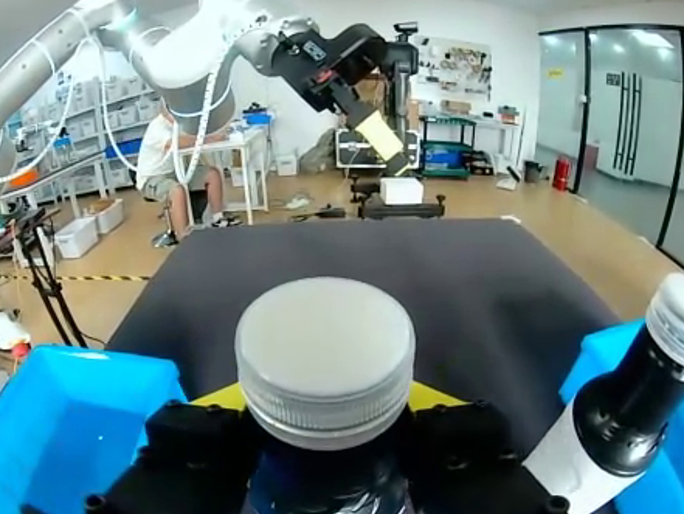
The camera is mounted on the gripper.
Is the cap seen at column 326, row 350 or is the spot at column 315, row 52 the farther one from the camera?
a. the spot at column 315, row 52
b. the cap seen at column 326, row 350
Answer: a. the spot at column 315, row 52
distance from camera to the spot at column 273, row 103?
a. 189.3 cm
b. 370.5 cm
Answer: b. 370.5 cm
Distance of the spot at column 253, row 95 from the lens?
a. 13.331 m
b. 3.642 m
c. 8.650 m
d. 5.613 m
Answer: b. 3.642 m
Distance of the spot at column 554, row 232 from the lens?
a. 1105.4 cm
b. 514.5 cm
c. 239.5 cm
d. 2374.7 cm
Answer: c. 239.5 cm
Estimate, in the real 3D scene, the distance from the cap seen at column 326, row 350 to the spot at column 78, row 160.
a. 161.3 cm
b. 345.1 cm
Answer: b. 345.1 cm
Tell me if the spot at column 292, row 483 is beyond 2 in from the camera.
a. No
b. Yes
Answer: b. Yes
